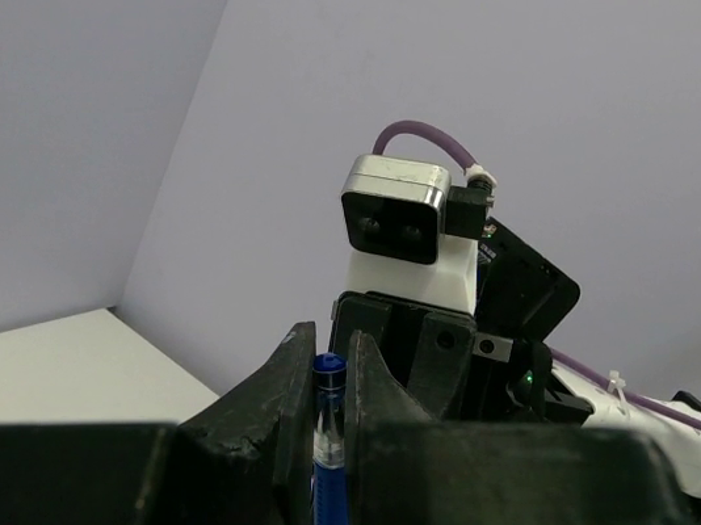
**Next: point column 410, row 306 or point column 634, row 315, which is closer to the camera?**
point column 410, row 306

**Is point column 85, row 330 further away from the camera than point column 137, row 315? Answer yes or no.**
no

**Can you estimate how far point column 353, row 57 is from point column 634, row 315?**
526 mm

**Find the depth of point column 353, row 57.**
755 mm

**Please report the distance between the lens and point column 364, row 341.**
130 mm

**For this image, determine the depth of point column 537, row 152.**
681 mm

